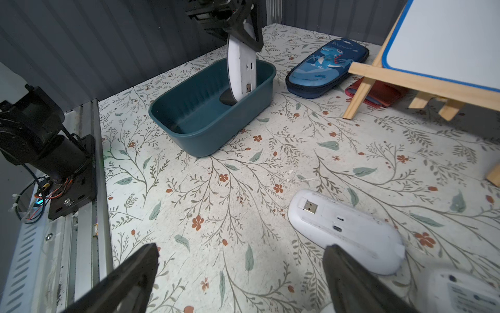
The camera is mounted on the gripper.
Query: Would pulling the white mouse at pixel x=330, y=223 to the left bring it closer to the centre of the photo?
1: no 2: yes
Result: 2
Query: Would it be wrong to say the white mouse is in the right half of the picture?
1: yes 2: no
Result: 2
